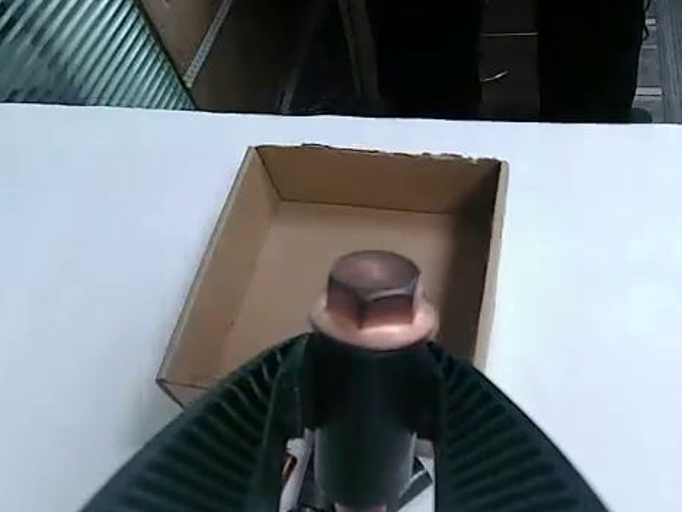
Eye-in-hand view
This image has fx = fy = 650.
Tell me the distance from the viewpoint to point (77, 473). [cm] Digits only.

34.8

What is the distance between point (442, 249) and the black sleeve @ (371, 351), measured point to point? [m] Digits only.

0.276

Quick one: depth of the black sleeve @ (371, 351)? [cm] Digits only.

11.2

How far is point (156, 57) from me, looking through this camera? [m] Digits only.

1.114

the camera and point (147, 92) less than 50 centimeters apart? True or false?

false

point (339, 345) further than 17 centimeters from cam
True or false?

false

